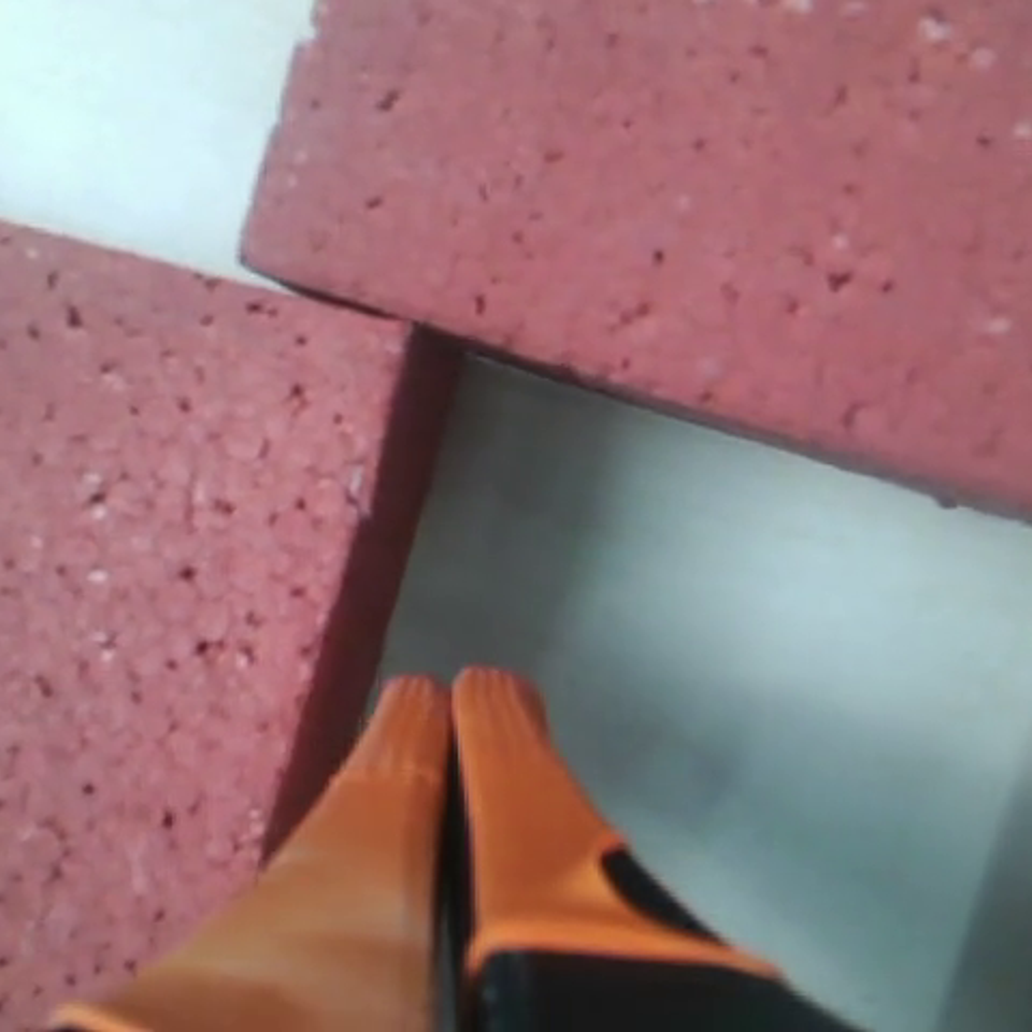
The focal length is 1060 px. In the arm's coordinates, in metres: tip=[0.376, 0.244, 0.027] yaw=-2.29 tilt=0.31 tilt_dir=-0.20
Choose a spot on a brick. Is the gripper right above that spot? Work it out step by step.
Brick: at (99, 493)
Spot straight below the gripper: (492, 661)
Offset right in the picture: about -0.039 m
Offset up in the picture: about 0.030 m
Picture right, in the arm's axes = (cos(yaw), sin(yaw)) = (cos(-2.29), sin(-2.29)) = (-0.659, -0.752)
Picture up, in the arm's axes = (-sin(yaw), cos(yaw)) = (0.752, -0.659)
Move = offset right * picture right + offset up * picture up = -0.039 * (-0.659, -0.752) + 0.030 * (0.752, -0.659) = (0.048, 0.010) m
New position = tip + move = (0.376, 0.244) + (0.048, 0.010) = (0.424, 0.254) m
Length of the move = sqrt(0.048^2 + 0.010^2) = 0.049 m
Lined up (within 0.02 m)? 0.049 >= 0.02, so no
